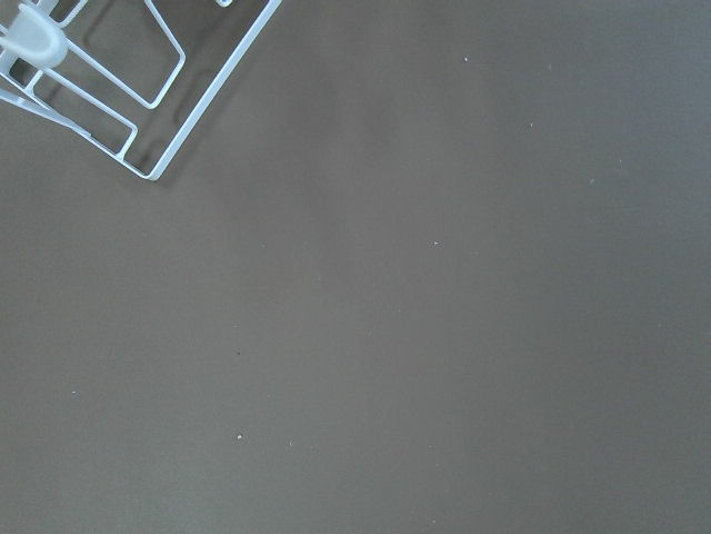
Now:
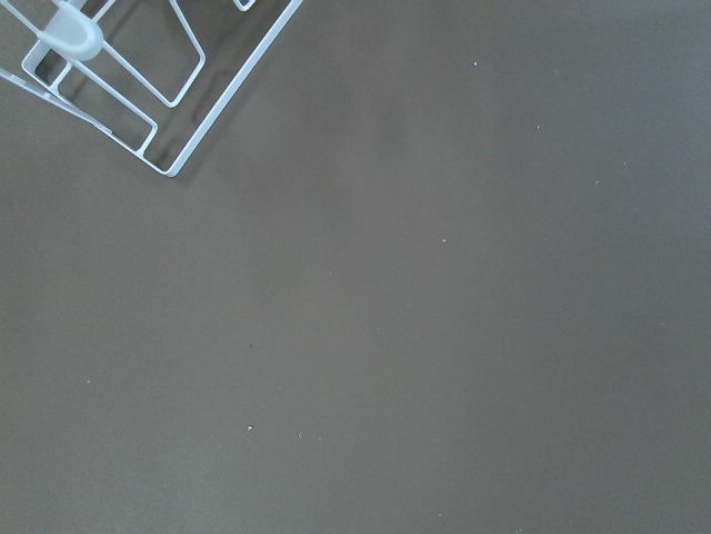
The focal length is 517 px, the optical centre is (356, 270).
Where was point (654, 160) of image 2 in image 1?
[651, 157]
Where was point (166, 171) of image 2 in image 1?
[147, 175]
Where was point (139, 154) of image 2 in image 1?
[119, 157]
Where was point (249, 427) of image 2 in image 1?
[238, 436]
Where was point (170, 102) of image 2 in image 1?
[149, 104]
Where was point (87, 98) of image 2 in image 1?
[63, 100]
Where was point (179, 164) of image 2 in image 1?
[161, 167]
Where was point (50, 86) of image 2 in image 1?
[25, 88]
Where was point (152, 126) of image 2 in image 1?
[132, 129]
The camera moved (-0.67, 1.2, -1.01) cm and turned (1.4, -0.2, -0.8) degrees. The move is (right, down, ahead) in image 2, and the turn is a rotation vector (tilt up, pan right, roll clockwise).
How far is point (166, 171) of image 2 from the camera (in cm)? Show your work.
Same point in image 1: (147, 175)
Lens distortion: small
With the camera's turn undone = (147, 175) rotated by (-1.4, 0.2, 0.8) degrees = (151, 185)
Disparity in x = 151 - 166 = -15 px
Pixels from centre = 151 - 356 = -205 px
Depth = (focal length · move right - pixels from centre · move ahead) / disparity = (517 · (-0.67) - (-205) · (-1.01)) / (-15) = (-346.39 - 207.05) / (-15) = -553.44 / (-15) = 36.9 cm
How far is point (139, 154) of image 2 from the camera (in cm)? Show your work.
Same point in image 1: (119, 157)
Lens distortion: small
With the camera's turn undone = (119, 157) rotated by (-1.4, 0.2, 0.8) degrees = (124, 167)
Disparity in x = 124 - 139 = -15 px
Pixels from centre = 124 - 356 = -232 px
Depth = (focal length · move right - pixels from centre · move ahead) / disparity = (517 · (-0.67) - (-232) · (-1.01)) / (-15) = (-346.39 - 234.32) / (-15) = -580.71 / (-15) = 38.7 cm
